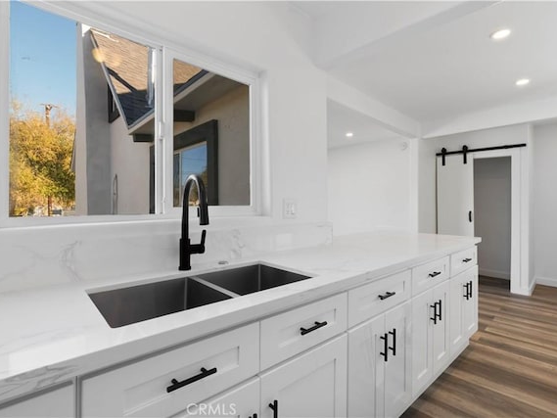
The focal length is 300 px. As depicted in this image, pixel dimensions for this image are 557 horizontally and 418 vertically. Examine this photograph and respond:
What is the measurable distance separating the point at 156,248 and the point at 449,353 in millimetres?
2015

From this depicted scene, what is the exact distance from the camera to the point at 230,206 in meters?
1.76

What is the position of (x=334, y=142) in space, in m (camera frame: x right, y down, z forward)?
(1.01, -1.21, 5.45)

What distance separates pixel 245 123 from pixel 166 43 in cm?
60

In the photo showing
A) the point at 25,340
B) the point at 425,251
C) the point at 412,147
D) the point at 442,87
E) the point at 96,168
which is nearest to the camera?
the point at 25,340

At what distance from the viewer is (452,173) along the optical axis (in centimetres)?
457

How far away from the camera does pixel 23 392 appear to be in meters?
0.51

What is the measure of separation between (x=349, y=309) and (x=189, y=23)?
154 cm

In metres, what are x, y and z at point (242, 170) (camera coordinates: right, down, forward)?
(-0.23, -0.24, 1.85)

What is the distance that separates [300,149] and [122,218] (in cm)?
117

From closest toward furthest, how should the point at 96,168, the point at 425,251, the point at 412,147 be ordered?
the point at 96,168, the point at 425,251, the point at 412,147

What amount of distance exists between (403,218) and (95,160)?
4426 mm

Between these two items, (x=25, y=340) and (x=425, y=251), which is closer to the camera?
(x=25, y=340)

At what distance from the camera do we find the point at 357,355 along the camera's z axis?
1249mm

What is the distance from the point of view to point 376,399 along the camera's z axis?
1368 mm

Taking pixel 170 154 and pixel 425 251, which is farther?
pixel 425 251

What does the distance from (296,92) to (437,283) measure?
4.95 feet

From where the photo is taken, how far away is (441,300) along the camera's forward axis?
6.25 ft

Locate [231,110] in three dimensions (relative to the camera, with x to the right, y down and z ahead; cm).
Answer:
(-29, -62, 185)

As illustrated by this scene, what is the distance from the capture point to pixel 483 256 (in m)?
5.05

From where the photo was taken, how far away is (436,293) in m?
1.83

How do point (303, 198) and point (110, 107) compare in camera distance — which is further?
point (303, 198)

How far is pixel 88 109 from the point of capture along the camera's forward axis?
4.19ft
